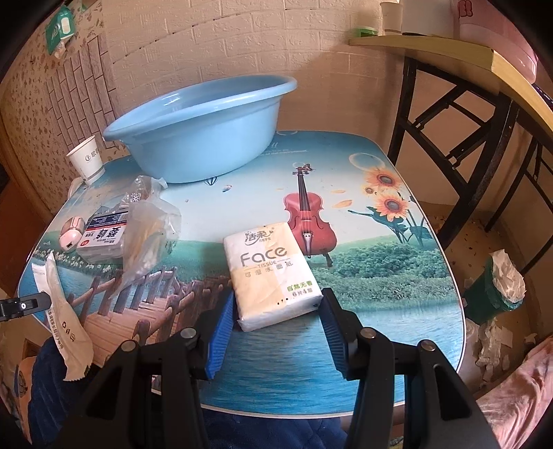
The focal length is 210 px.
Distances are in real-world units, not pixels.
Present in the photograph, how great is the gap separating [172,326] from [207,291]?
0.036 metres

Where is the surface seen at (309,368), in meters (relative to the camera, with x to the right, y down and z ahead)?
(0.019, 0.074, 0.102)

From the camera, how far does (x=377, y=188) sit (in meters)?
0.207

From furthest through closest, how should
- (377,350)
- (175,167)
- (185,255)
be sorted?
(175,167) > (185,255) > (377,350)

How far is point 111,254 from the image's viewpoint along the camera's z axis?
0.470 ft

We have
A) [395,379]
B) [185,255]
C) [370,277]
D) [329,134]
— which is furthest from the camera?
[329,134]

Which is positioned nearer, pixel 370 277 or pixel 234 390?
pixel 234 390

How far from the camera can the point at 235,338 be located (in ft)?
0.383

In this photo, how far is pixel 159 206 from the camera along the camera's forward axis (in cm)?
13.9

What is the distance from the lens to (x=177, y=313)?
0.418 ft

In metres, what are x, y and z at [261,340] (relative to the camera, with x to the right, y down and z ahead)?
(-0.010, 0.061, 0.115)

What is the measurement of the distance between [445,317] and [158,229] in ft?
0.719

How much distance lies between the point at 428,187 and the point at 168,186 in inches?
40.92

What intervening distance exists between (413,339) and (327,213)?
0.126 m

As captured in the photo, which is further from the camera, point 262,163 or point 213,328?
point 262,163

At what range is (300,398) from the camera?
9.1cm

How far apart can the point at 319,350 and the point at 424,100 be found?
2.701 ft

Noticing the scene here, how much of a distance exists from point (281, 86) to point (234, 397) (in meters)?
0.247

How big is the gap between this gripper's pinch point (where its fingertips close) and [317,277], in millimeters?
31

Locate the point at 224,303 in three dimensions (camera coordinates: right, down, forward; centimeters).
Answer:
(-2.7, 3.4, 10.1)

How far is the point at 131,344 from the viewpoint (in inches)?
2.47

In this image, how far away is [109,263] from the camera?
0.158m

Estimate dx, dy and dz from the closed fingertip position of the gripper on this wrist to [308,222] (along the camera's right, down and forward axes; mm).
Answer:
(25, -49, 48)

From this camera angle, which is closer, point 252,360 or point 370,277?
point 252,360

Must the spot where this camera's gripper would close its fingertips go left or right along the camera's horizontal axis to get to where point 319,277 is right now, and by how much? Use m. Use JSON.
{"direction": "right", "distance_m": 0.028}

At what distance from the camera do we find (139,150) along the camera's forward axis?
0.567 ft

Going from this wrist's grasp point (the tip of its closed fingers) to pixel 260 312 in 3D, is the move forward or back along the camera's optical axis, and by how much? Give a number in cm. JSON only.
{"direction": "back", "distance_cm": 2.4}
